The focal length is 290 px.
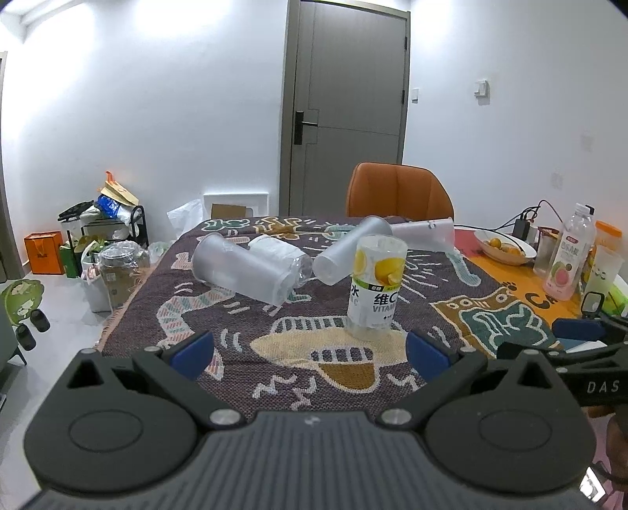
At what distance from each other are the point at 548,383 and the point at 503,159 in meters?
1.30

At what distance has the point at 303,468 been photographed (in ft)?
0.14

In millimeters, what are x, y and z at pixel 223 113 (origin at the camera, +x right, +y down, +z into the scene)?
(-567, -958, 1653)

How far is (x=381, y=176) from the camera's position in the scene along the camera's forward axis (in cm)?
106.9

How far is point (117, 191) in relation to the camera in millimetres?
1619

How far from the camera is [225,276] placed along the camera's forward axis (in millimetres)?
427

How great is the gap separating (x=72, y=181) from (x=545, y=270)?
2.68 metres

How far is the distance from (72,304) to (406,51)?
9.484ft

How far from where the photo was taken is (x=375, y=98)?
5.747 feet

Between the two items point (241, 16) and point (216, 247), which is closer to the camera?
point (216, 247)

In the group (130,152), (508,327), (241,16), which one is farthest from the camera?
(130,152)

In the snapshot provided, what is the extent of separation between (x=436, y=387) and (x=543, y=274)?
749 millimetres

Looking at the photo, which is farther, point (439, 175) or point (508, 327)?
point (439, 175)

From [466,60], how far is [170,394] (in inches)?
66.54

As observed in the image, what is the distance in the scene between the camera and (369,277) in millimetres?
325

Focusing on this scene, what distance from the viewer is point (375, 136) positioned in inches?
73.55

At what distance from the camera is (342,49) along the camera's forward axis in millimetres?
1573

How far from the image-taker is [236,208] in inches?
74.98

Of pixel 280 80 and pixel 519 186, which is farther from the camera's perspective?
pixel 280 80

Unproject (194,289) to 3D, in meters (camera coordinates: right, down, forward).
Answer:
(-0.191, 0.044, 0.450)

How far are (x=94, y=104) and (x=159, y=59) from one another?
0.58 metres

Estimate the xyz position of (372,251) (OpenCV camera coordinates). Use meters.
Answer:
(0.067, -0.012, 0.315)

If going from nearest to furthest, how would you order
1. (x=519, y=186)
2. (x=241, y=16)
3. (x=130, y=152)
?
1. (x=519, y=186)
2. (x=241, y=16)
3. (x=130, y=152)
